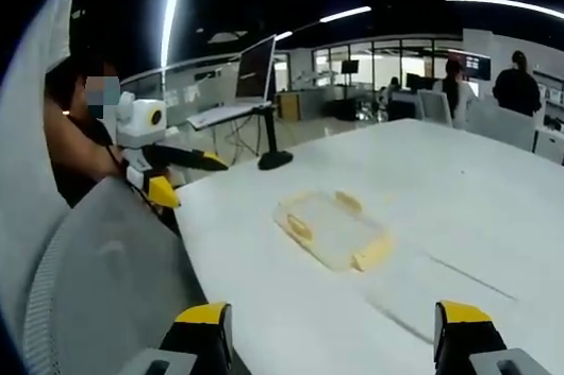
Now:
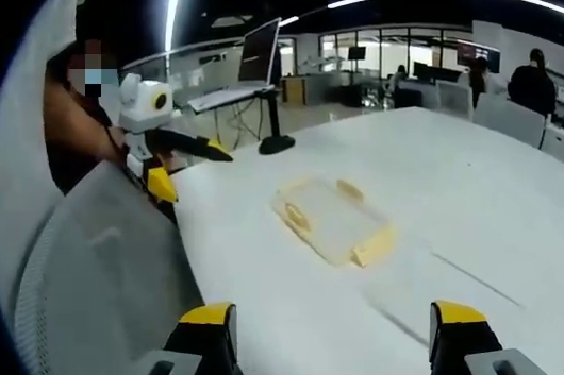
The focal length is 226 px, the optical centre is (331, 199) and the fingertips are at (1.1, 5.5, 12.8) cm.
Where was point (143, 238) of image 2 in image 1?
[147, 251]
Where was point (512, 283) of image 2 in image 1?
[510, 282]
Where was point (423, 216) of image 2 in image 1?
[419, 223]
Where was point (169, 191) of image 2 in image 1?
[170, 197]
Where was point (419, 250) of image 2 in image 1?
[417, 255]
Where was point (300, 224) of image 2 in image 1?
[302, 234]
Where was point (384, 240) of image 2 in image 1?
[382, 246]
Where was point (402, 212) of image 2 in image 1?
[398, 221]
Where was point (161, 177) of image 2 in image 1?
[162, 185]
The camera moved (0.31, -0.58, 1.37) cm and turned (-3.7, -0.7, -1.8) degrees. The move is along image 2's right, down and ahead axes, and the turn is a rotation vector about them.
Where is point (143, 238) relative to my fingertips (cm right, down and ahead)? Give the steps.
Match in image 1: (147, 251)
Lens distortion: too large to triangulate
Depth ≈ 21.3 cm
Right of the camera ≈ -24.3 cm
Down from the camera ≈ 5.1 cm
Offset = (right, down, depth) − fingertips = (-24.3, 5.1, 21.3) − (1.1, 5.5, 12.8) = (-25.4, -0.4, 8.5) cm
Is that point where the fingertips would close? no
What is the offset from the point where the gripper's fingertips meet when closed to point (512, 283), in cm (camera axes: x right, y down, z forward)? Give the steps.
Match in image 1: (510, 282)
Lens distortion: large, but it mostly cancels out here
Without the rotation = (510, 282) rotated by (3.7, 0.7, 1.8) degrees = (508, 272)
Disparity in y = 272 − 283 = -11 px
Pixels from centre = 272 − 199 = 73 px
Depth = (focal length × move down − pixels from centre × move ahead) / disparity = (226 × (-0.58) − 73 × 1.37) / (-11) = (-131.08 − 100.01) / (-11) = -231.09 / (-11) = 21.0 cm
Right of the camera ≈ 23.9 cm
Down from the camera ≈ 11.1 cm
Offset = (right, down, depth) − fingertips = (23.9, 11.1, 21.0) − (1.1, 5.5, 12.8) = (22.8, 5.6, 8.2) cm
Is that point where the fingertips would close? no
